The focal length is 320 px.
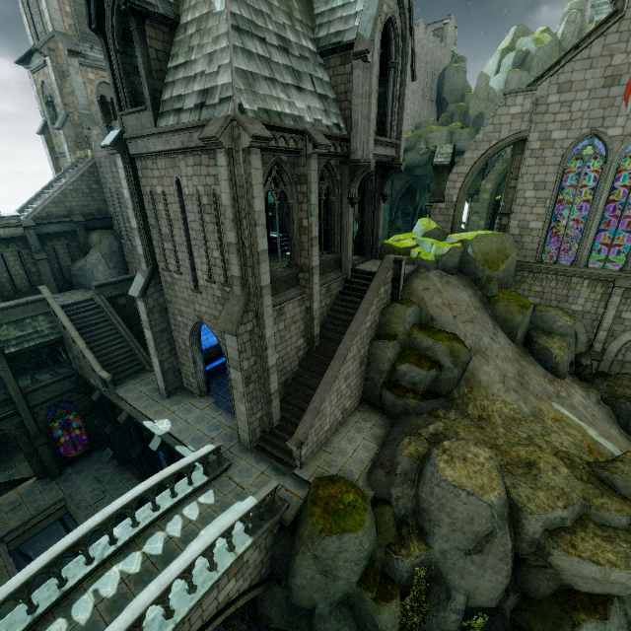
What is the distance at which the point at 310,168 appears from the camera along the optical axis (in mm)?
12438

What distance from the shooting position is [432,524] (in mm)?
10609

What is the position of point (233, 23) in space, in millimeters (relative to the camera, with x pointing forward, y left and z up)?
(10180, 2656, 9432)

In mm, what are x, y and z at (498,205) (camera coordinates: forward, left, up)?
(29812, -17282, 10388)

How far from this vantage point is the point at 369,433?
14602 millimetres

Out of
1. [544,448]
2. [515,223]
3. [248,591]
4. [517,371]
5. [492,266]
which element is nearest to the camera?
[248,591]

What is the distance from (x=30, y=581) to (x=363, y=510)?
30.5 ft

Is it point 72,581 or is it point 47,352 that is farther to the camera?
point 47,352

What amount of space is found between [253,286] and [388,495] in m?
9.20

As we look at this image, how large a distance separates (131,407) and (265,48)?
686 inches

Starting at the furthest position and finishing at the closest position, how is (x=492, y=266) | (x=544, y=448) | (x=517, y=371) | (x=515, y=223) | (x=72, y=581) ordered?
1. (x=515, y=223)
2. (x=492, y=266)
3. (x=517, y=371)
4. (x=544, y=448)
5. (x=72, y=581)

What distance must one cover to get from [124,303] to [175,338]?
9178mm

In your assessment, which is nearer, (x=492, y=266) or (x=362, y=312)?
(x=362, y=312)

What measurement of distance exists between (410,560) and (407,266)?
13513 millimetres

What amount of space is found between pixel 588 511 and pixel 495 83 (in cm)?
3994

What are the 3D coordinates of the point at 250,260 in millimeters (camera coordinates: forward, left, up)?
(11016, 2255, 1911)

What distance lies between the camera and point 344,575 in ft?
34.6

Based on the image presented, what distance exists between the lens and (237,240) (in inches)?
427

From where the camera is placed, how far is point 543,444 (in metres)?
12.8

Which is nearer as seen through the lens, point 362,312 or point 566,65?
point 362,312

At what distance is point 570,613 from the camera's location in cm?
966

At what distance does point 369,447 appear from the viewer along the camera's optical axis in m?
13.9

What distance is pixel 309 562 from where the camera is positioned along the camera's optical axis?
10383 mm
